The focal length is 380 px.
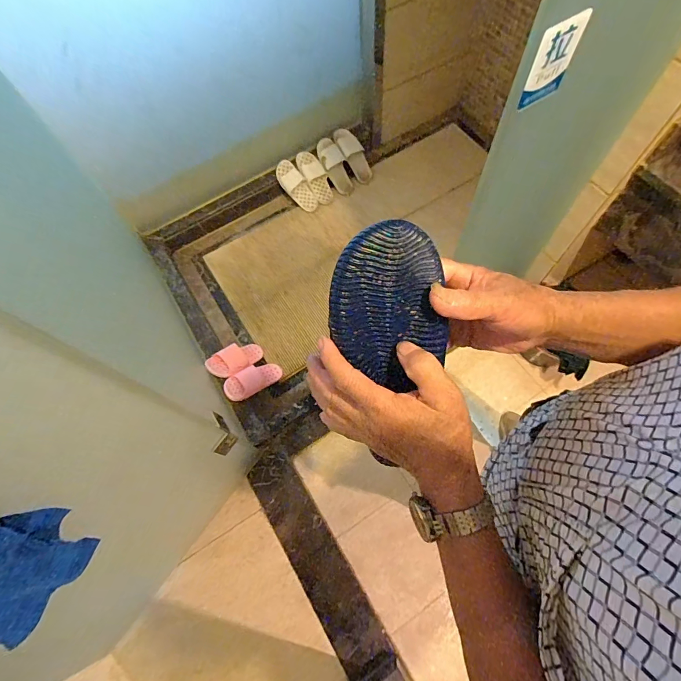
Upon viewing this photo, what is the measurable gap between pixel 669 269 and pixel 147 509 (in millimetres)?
1820

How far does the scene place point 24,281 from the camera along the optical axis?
136.8 cm

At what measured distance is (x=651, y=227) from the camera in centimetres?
100.5

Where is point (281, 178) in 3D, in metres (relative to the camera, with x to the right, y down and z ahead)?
(-0.265, -0.729, 1.721)

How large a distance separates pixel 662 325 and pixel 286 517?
1.315m

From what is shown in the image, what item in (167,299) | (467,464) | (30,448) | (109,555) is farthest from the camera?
(167,299)

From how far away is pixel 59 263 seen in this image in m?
1.456

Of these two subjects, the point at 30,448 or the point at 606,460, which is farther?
the point at 30,448

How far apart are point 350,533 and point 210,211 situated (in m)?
1.445

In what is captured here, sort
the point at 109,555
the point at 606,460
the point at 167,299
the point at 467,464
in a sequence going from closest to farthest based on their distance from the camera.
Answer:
the point at 606,460 → the point at 467,464 → the point at 109,555 → the point at 167,299

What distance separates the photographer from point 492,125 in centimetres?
186.8

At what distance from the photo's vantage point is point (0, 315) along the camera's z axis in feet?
4.296

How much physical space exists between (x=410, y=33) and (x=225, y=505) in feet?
6.528

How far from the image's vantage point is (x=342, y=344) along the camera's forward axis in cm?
35.3

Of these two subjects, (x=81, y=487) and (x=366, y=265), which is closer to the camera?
(x=366, y=265)

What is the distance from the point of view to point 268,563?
136.4cm

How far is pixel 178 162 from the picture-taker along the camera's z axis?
1589mm

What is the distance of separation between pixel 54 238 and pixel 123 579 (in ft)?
4.213

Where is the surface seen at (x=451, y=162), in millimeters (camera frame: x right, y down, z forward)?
(530, -850, 1824)

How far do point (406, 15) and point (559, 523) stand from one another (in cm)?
184.9

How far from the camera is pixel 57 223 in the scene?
1454 millimetres

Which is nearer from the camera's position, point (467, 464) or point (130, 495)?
point (467, 464)

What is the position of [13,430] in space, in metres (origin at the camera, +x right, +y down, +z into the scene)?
(-1.013, 0.279, 1.181)
